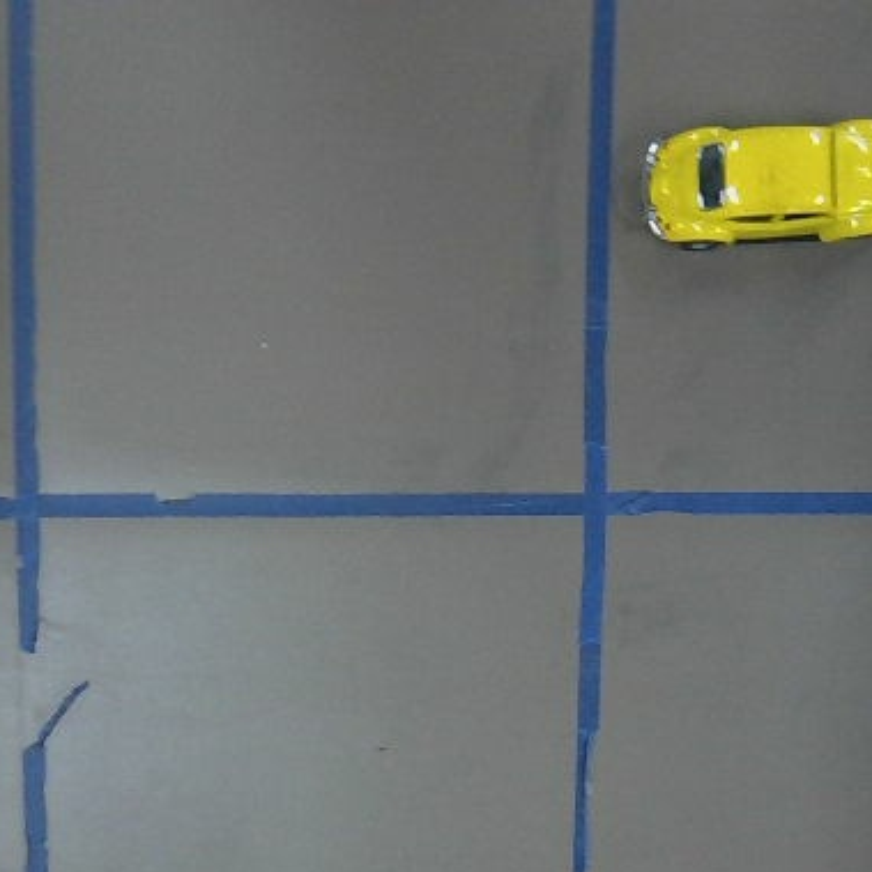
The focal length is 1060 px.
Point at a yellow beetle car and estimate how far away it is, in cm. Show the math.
Location: (725, 185)
Edges: (771, 126), (776, 237)
Size in the image = √((776 − 771)² + (237 − 126)²) = 111 px
True size ≈ 4.4 cm
Distance = focal length × true size ÷ size in the image = 1060 × 4.4 ÷ 111 = 42.0 cm
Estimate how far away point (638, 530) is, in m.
0.48
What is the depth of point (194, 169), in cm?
45.1
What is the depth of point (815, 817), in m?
0.50
